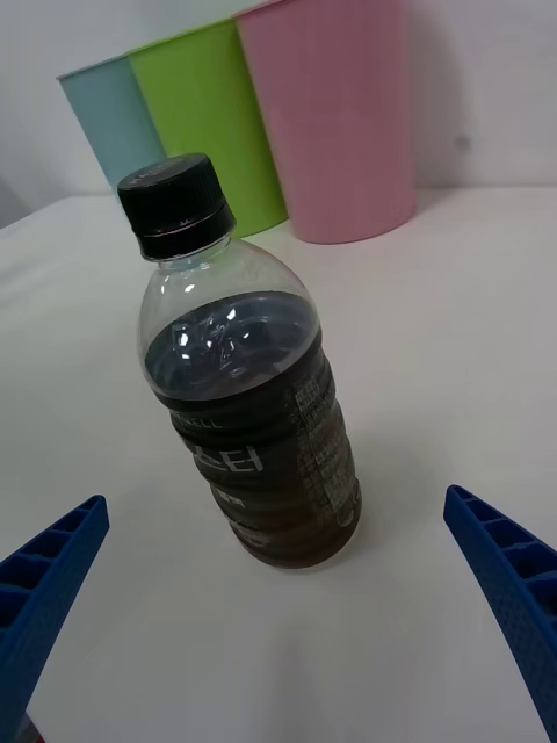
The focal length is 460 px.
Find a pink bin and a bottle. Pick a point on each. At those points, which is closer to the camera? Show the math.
Pink bin: at (335, 99), depth ≈ 40.9 cm
Bottle: at (237, 354), depth ≈ 14.7 cm
Comparison: 14.7 < 40.9
Closer to the camera: bottle
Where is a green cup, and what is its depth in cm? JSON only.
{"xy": [205, 88], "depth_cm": 48.3}
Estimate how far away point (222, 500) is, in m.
0.20
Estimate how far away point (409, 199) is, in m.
0.49
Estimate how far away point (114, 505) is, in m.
0.28
